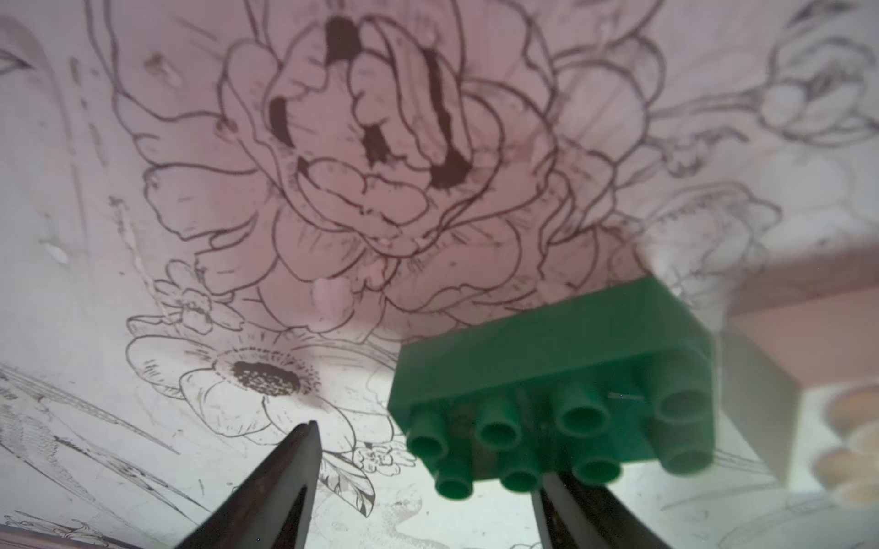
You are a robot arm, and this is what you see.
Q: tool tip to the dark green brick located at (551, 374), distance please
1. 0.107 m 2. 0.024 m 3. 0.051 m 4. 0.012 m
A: 3.
